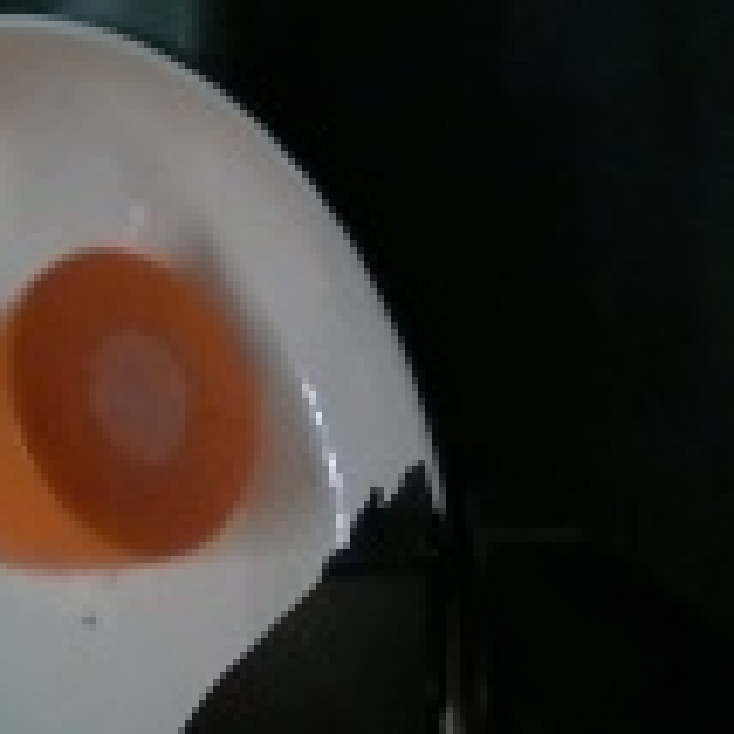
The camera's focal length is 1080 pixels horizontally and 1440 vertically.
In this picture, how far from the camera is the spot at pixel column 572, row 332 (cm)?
17.5 cm
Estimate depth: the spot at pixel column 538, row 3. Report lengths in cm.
17.4 cm
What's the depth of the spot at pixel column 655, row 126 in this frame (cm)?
17.0 cm
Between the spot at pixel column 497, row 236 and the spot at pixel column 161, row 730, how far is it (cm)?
8.4 cm
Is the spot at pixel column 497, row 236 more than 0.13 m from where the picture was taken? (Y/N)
Y
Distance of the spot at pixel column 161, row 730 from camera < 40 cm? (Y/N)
Y
